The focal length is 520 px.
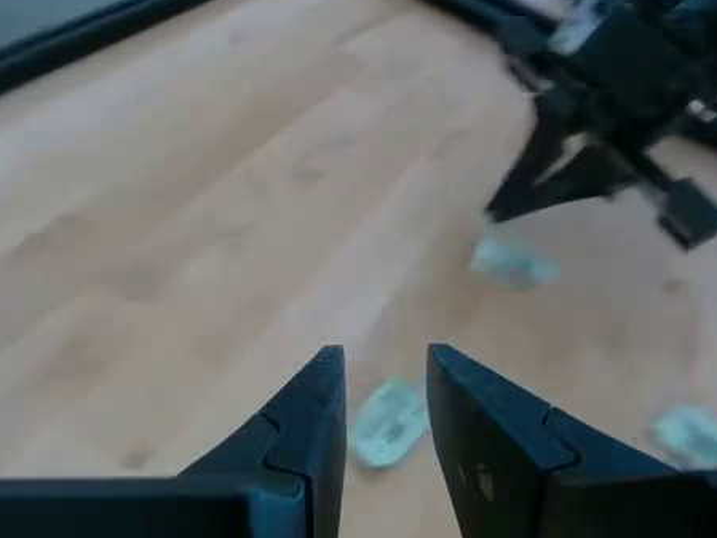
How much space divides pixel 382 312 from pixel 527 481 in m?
0.243

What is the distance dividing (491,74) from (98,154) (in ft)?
1.177

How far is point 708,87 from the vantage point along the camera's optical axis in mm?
276

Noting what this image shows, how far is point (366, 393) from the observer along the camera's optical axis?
27.3 centimetres

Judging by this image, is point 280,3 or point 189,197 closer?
point 189,197

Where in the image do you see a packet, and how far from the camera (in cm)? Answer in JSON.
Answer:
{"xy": [387, 422], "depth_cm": 26.4}

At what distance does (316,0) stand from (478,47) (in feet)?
0.548

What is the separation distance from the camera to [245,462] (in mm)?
60

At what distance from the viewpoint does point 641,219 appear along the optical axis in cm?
41.8

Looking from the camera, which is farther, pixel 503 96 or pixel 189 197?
pixel 503 96

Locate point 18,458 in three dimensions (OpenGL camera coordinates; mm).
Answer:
(-146, -81, -213)

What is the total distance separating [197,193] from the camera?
327 mm

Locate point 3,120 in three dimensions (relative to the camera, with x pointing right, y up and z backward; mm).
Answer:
(-231, 97, -324)

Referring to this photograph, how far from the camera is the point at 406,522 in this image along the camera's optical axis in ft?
0.783

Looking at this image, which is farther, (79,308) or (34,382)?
(79,308)

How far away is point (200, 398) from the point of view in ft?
0.818

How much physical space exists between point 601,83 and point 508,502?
289 millimetres

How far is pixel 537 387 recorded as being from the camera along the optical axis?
0.991ft
